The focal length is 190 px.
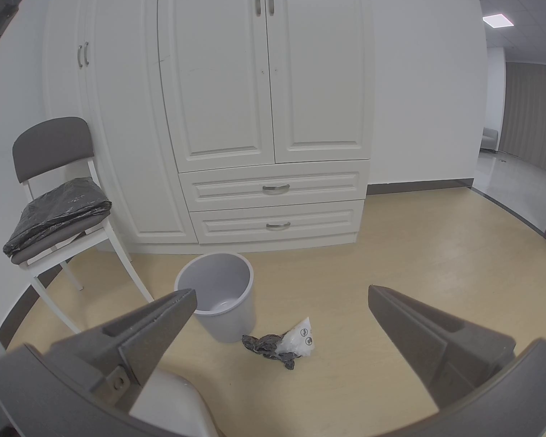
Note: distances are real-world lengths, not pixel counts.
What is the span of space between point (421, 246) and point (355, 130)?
0.72m

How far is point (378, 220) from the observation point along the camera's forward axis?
1.09m

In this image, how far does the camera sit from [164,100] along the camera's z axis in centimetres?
54.8

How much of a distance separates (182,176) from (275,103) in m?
0.47

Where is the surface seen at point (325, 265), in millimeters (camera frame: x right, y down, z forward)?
(239, 219, 835)

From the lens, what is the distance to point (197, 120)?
597 mm

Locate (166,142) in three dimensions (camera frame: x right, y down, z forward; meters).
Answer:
(-0.421, -0.287, 0.634)

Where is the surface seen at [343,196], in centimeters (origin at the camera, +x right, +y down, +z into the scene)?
(30.5, -9.3, 77.5)

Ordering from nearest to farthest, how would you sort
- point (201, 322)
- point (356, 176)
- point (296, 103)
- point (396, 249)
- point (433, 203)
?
1. point (201, 322)
2. point (296, 103)
3. point (356, 176)
4. point (396, 249)
5. point (433, 203)

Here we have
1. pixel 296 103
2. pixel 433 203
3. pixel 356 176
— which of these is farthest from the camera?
pixel 433 203

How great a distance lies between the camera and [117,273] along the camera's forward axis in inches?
32.18

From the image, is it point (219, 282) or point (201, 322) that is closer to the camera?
point (201, 322)

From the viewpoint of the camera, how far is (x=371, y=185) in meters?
1.33

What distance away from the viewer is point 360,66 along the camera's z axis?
497 mm

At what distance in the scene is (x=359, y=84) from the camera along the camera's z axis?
532 millimetres

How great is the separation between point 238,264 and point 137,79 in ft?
2.56

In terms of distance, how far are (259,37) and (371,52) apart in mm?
409

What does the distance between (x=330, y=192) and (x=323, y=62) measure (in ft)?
1.66

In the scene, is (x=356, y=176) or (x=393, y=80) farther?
(x=393, y=80)

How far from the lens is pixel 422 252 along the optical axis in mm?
803

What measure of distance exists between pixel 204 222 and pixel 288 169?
452mm

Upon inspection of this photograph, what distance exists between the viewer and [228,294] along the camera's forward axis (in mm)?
679
